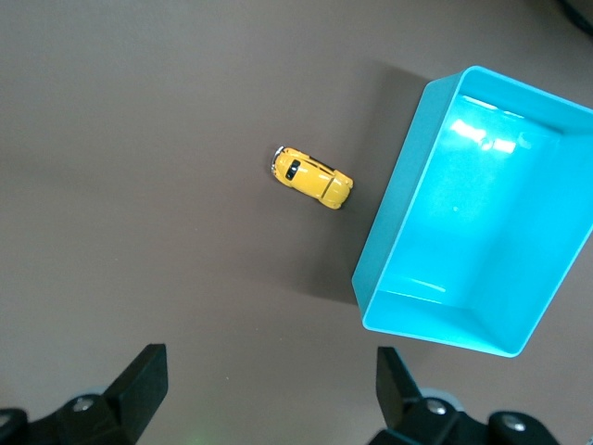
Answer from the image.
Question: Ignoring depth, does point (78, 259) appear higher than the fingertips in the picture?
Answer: yes

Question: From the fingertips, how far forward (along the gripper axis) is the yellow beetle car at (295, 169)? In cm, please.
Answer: 29.5 centimetres

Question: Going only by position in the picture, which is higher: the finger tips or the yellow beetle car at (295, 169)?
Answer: the yellow beetle car at (295, 169)

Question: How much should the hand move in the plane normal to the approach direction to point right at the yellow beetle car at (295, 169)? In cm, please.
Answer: right by 0.9 centimetres, then up by 9.4 centimetres

